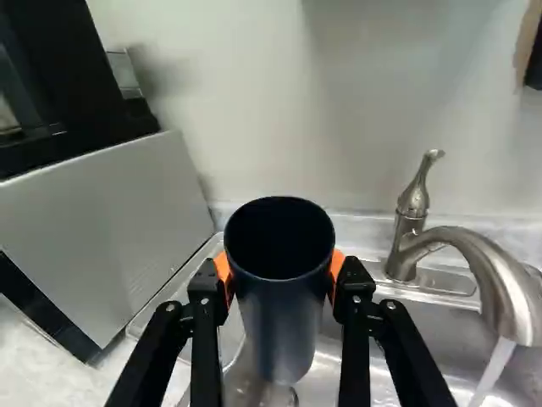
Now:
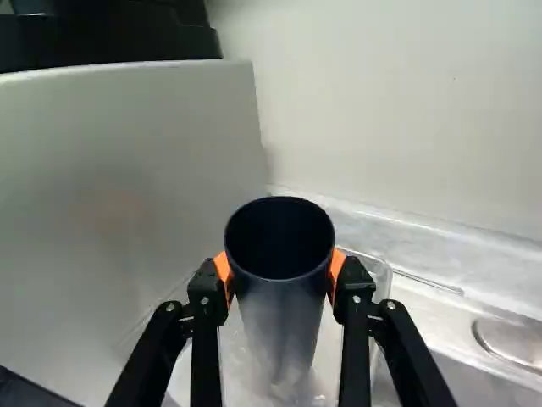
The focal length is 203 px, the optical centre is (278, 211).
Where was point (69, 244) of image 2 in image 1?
[86, 240]
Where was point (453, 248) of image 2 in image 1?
hidden
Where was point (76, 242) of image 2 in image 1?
[89, 239]
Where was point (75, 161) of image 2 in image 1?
[88, 199]
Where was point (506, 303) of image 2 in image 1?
[357, 250]
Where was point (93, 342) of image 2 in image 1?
[99, 298]
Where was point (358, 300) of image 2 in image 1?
on the gripper
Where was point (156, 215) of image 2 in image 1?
[129, 225]
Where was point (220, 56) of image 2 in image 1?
[160, 129]
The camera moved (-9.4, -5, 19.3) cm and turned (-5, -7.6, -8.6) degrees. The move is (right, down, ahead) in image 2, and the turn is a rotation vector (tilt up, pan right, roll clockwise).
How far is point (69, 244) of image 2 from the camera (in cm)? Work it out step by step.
In image 1: (86, 240)
Lens distortion: small
With the camera's turn undone = (86, 240) rotated by (5, 7.6, 8.6) degrees = (131, 196)
Shift in x = 131 - 69 = 62 px
Pixels from centre = 131 - 278 = -147 px
Depth = (focal length * move right - pixels from centre * move ahead) / shift = (203 * (-9.4) - (-147) * 19.3) / 62 = (-1908.2 - (-2837.1)) / 62 = 928.9 / 62 = 15.0 cm
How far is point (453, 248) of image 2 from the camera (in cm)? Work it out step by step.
In image 1: hidden, so can't triangulate
Depth by eye: about 30.8 cm
